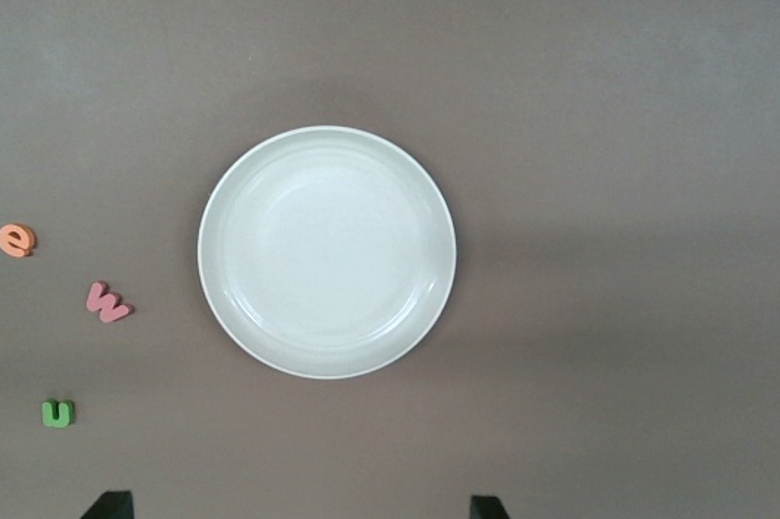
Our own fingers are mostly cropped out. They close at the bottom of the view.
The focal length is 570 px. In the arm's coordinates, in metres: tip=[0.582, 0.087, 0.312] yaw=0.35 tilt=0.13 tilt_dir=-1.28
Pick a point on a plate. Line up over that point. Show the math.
Plate: pixel (326, 249)
Where the gripper would land: (330, 281)
Error right in the picture ≈ -0.002 m
Error up in the picture ≈ 0.026 m
Picture right, in the arm's axes = (cos(yaw), sin(yaw)) = (cos(0.35), sin(0.35)) = (0.939, 0.343)
Picture up, in the arm's axes = (-sin(yaw), cos(yaw)) = (-0.343, 0.939)
Move = error right × picture right + error up × picture up = -0.002 × (0.939, 0.343) + 0.026 × (-0.343, 0.939) = (-0.011, 0.024) m
New position = tip + move = (0.582, 0.087) + (-0.011, 0.024) = (0.571, 0.111) m
Length of the move = √((-0.011)² + 0.024²) = 0.026 m
Lined up before moving (within 0.02 m)? 0.026 ≥ 0.02, so no
